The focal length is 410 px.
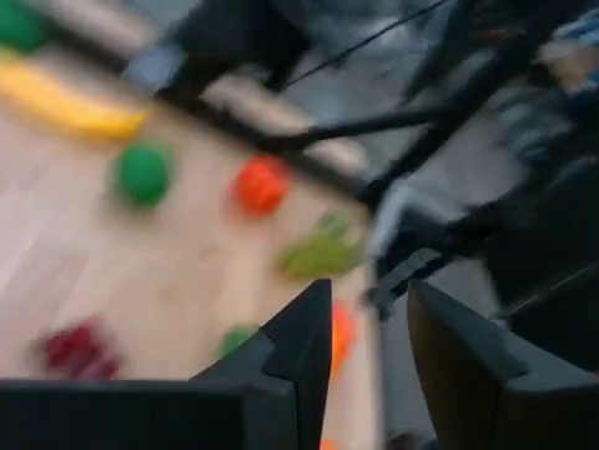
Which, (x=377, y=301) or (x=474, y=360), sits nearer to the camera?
(x=474, y=360)

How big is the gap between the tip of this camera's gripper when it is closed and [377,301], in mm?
517

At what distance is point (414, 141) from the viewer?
0.642 m

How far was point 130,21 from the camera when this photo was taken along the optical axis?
0.703 metres

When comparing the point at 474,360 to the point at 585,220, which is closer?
the point at 474,360

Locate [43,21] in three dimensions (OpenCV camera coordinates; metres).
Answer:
(-0.345, -0.274, 0.572)

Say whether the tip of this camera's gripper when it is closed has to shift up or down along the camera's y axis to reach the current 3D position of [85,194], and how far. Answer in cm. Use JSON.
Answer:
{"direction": "up", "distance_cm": 5.4}

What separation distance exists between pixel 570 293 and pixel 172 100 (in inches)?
82.76

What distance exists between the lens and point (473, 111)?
578mm

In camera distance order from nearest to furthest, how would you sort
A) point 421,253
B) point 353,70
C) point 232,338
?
point 232,338 < point 421,253 < point 353,70

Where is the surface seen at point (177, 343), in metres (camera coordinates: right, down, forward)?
(-0.123, 0.121, 0.422)

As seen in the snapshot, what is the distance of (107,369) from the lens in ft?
1.104

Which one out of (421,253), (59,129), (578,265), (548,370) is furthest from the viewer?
(578,265)

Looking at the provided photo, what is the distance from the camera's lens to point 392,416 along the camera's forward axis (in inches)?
19.87

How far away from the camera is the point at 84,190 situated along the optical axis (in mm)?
471

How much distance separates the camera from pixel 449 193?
2.976m

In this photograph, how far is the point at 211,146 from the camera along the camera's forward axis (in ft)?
2.060

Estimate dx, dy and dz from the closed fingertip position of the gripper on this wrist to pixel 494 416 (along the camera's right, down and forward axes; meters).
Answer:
(0.010, 0.008, -0.051)

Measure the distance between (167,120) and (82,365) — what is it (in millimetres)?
387

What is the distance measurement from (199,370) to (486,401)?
1.304 feet

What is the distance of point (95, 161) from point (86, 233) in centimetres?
10.4

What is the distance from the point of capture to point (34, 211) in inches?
16.80

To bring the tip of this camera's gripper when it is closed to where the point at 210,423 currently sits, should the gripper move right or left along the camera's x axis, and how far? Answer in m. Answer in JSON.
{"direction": "left", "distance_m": 0.027}

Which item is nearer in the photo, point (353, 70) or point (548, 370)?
point (548, 370)

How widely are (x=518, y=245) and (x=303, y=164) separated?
2.086 metres

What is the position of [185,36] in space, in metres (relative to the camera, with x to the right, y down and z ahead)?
(-0.152, -0.252, 0.555)

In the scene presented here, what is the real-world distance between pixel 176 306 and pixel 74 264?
10.7 centimetres
